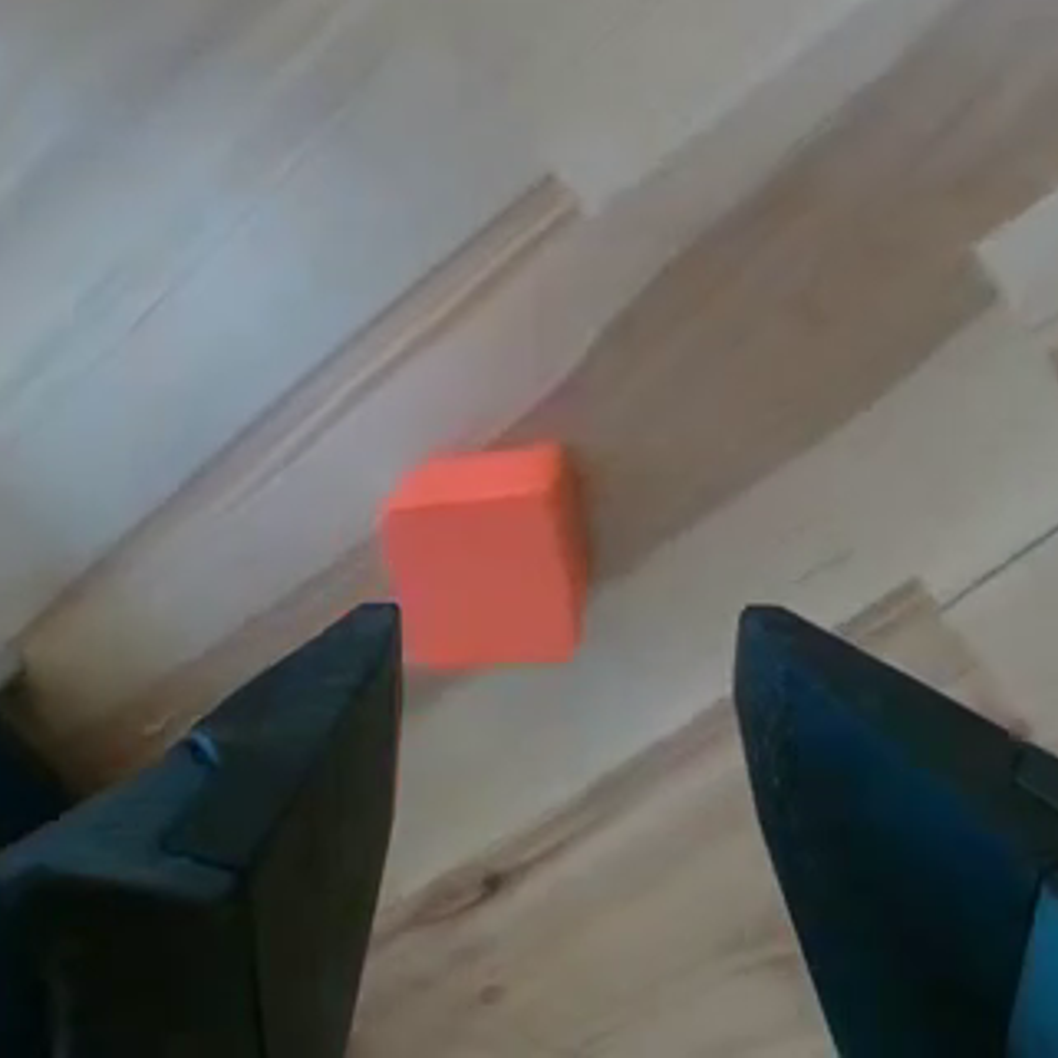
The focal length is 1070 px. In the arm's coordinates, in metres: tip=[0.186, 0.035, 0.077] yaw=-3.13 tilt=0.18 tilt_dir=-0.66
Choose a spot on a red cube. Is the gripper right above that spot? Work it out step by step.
Red cube: at (482, 558)
Going straight down, the gripper lands at: (616, 459)
Gap right in the picture ≈ -0.021 m
Gap up in the picture ≈ -0.011 m
Picture right, in the arm's axes = (cos(yaw), sin(yaw)) = (cos(-3.13), sin(-3.13)) = (-1.000, -0.012)
Picture up, in the arm's axes = (-sin(yaw), cos(yaw)) = (0.012, -1.000)
Move = gap right · picture right + gap up · picture up = -0.021 · (-1.000, -0.012) + (-0.011) · (0.012, -1.000) = (0.021, 0.011) m
New position = tip + move = (0.186, 0.035) + (0.021, 0.011) = (0.207, 0.046) m
Length of the move = √(0.021² + 0.011²) = 0.024 m
Lined up (within 0.02 m)? 0.024 ≥ 0.02, so no
